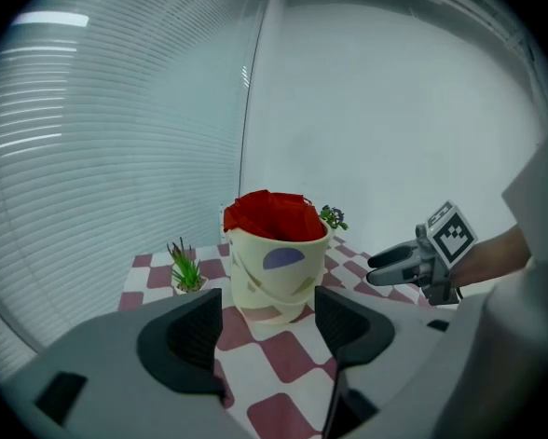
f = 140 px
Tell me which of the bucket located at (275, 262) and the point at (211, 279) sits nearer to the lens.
The bucket located at (275, 262) is closer.

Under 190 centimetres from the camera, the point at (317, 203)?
Yep

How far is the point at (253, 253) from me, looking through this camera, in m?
About 0.180 metres.

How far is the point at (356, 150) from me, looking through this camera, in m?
Depth: 0.716 metres.

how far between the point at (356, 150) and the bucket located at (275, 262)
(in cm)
roughly 86.1 centimetres

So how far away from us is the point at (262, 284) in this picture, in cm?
Estimated at 19.3 centimetres.

